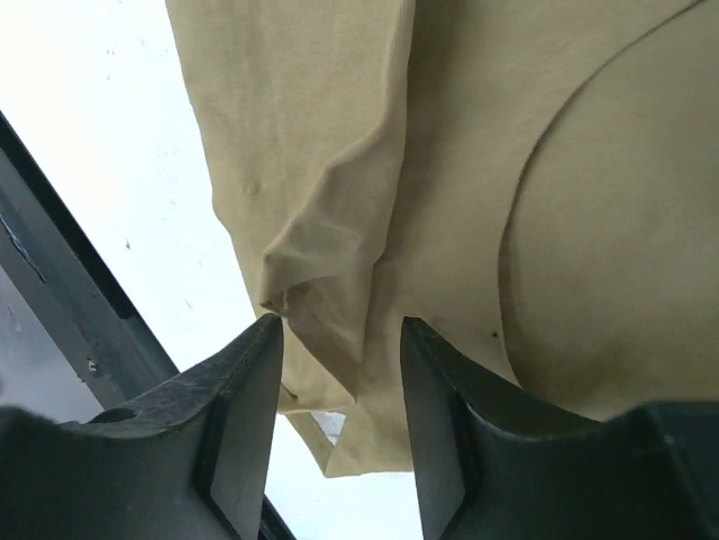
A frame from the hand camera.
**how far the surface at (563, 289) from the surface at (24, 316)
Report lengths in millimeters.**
462 mm

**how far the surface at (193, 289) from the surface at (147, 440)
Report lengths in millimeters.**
201 mm

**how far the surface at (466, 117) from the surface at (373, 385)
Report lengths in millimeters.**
99 mm

